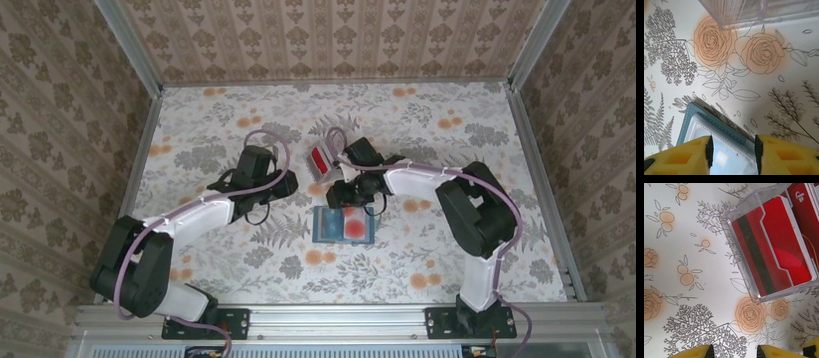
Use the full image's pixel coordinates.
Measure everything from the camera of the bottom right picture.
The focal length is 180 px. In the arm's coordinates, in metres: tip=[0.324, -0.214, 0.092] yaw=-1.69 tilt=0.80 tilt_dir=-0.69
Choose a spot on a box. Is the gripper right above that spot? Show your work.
Box: pixel (758, 199)
Where the gripper would land: (694, 340)
Offset right in the picture ≈ 0.046 m
Offset up in the picture ≈ 0.131 m
Picture right, in the arm's axes = (cos(yaw), sin(yaw)) = (cos(-1.69), sin(-1.69)) = (-0.119, -0.993)
Picture up, in the arm's axes = (-sin(yaw), cos(yaw)) = (0.993, -0.119)
Move = offset right × picture right + offset up × picture up = 0.046 × (-0.119, -0.993) + 0.131 × (0.993, -0.119) = (0.125, -0.061) m
Goal = tip + move = (0.324, -0.214) + (0.125, -0.061) = (0.449, -0.275) m
Distance to move = √(0.125² + (-0.061)²) = 0.139 m
Lined up (within 0.02 m)? 0.139 ≥ 0.02, so no
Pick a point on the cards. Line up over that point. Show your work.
Cards: pixel (785, 247)
Where the gripper would land: (694, 340)
Offset right in the picture ≈ 0.072 m
Offset up in the picture ≈ 0.086 m
Picture right, in the arm's axes = (cos(yaw), sin(yaw)) = (cos(-1.69), sin(-1.69)) = (-0.119, -0.993)
Picture up, in the arm's axes = (-sin(yaw), cos(yaw)) = (0.993, -0.119)
Move = offset right × picture right + offset up × picture up = 0.072 × (-0.119, -0.993) + 0.086 × (0.993, -0.119) = (0.077, -0.082) m
Goal = tip + move = (0.324, -0.214) + (0.077, -0.082) = (0.401, -0.296) m
Distance to move = √(0.077² + (-0.082)²) = 0.112 m
Already lined up (within 0.02 m)? 0.112 ≥ 0.02, so no
